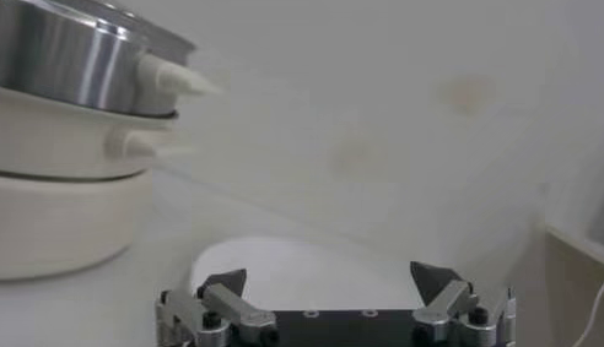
depth excess of the surface at (325, 16) over the surface at (91, 245): 35.7 centimeters
estimated depth of the surface at (333, 68): 72.0 centimeters
the surface at (333, 146)/the surface at (98, 74) closer to camera: the surface at (98, 74)
the surface at (502, 126) depth (from camera): 73.6 centimeters
depth reading for the surface at (544, 249): 76.6 centimeters
